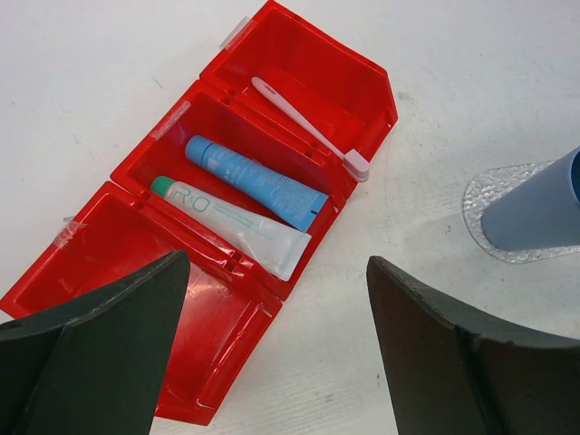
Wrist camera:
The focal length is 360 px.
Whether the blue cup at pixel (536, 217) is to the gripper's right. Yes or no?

yes

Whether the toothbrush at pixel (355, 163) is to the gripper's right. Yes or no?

yes

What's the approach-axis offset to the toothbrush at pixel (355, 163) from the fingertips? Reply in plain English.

The approach depth from the fingertips to the toothbrush at pixel (355, 163) is about 17.1 centimetres.

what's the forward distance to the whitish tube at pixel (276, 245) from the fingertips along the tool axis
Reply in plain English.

Looking down the gripper's axis, the fingertips are behind the whitish tube at pixel (276, 245) by 10.5 centimetres.

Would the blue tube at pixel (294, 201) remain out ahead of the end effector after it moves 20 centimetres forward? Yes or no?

no

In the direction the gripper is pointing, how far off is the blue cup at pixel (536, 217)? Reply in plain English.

The gripper's remaining advance to be level with the blue cup at pixel (536, 217) is 13.0 centimetres.

